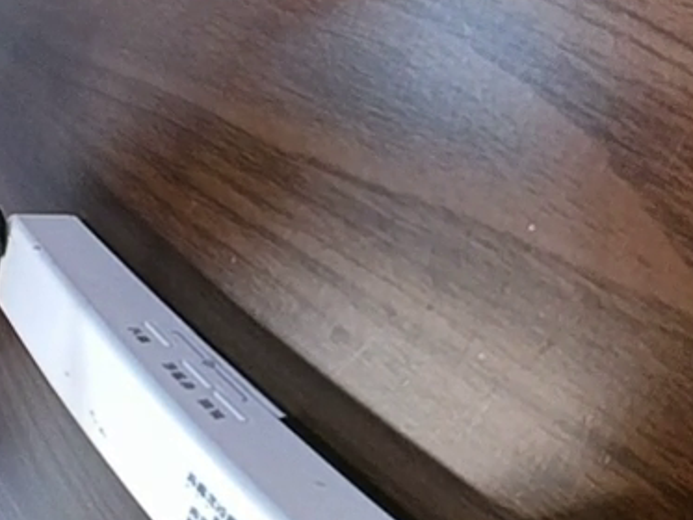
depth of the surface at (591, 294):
88 mm.
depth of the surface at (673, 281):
80 mm.
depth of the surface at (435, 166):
104 mm.
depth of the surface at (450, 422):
103 mm.
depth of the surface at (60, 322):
141 mm.
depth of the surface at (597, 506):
86 mm.
